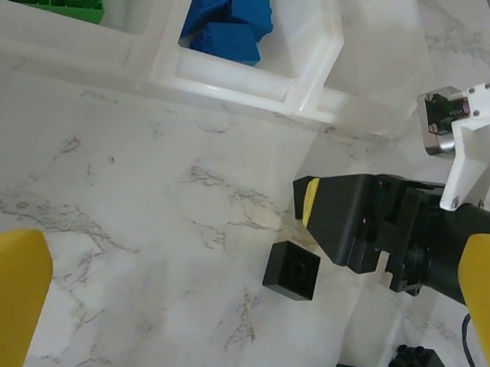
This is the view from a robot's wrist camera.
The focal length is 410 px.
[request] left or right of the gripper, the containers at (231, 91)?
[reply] Confirmed: left.
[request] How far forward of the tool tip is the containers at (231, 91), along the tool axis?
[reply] Something like 199 millimetres.
